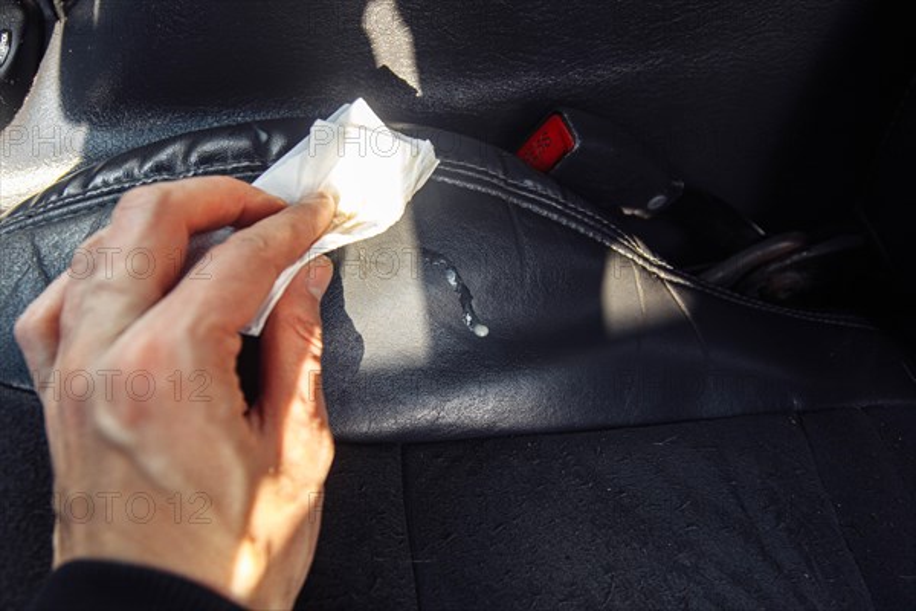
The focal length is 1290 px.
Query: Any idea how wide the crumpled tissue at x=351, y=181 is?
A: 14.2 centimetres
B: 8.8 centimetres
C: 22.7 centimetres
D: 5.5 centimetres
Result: D
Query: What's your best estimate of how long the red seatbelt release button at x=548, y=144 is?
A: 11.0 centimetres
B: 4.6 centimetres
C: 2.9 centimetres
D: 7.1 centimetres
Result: C
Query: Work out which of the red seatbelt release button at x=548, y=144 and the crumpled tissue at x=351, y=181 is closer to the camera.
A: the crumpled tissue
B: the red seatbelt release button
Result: A
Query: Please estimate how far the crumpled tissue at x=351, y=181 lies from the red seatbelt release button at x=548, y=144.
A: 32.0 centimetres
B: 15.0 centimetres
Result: B
